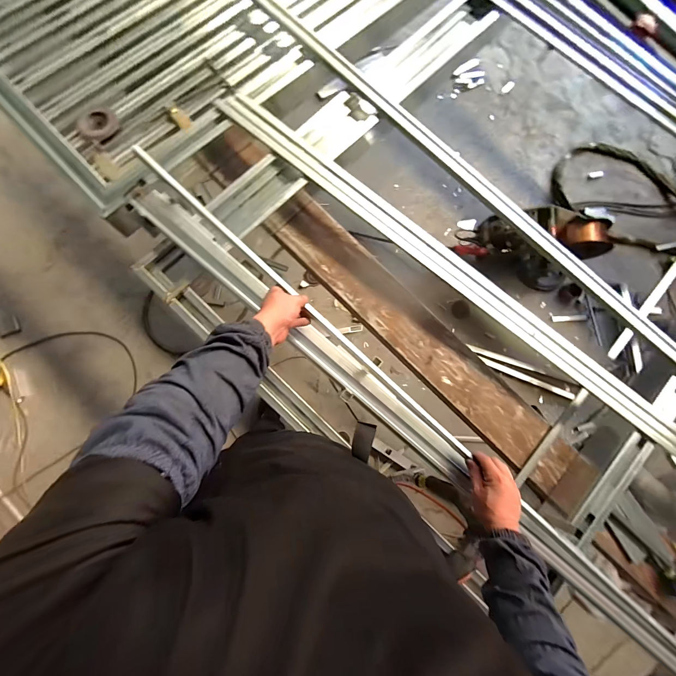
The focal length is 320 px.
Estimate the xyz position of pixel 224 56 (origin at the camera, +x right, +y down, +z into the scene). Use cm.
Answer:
(-29.9, -74.2, 84.5)

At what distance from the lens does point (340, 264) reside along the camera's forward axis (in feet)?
2.880

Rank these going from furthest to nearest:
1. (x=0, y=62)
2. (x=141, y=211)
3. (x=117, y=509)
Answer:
(x=0, y=62), (x=141, y=211), (x=117, y=509)

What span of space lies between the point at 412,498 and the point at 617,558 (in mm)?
726

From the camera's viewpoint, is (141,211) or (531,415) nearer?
(141,211)

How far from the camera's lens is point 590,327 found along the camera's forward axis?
1580mm

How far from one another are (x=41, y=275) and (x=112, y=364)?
1.604 ft

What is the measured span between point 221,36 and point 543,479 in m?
1.450

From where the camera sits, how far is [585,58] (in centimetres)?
101.2

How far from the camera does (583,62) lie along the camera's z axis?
3.368ft

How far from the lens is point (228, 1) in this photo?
84.6 cm

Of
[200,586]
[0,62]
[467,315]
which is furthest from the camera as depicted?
[467,315]

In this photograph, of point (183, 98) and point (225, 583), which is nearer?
point (225, 583)

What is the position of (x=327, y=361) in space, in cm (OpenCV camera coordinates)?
(-2.3, 5.0, 68.6)

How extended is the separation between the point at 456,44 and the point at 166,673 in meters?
1.314

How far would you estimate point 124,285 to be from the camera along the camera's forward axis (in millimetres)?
1401

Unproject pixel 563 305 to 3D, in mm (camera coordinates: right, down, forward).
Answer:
(1140, -164, 1615)

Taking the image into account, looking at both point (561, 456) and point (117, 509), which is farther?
point (561, 456)

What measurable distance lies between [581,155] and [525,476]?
197.7 cm

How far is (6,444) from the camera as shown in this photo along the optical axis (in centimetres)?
128.9

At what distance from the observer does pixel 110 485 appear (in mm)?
253

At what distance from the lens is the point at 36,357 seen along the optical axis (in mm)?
1352

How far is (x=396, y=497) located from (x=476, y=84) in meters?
2.203
